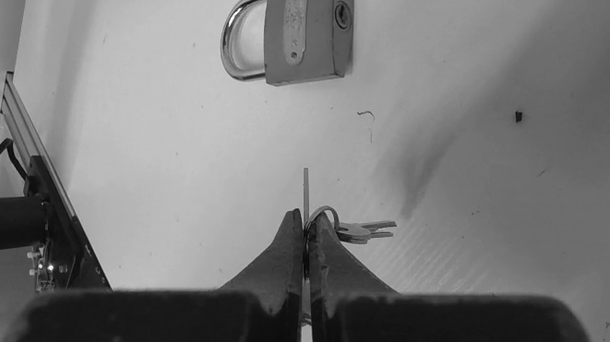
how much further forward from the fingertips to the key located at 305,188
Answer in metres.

0.056

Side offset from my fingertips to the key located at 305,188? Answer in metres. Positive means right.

-0.002

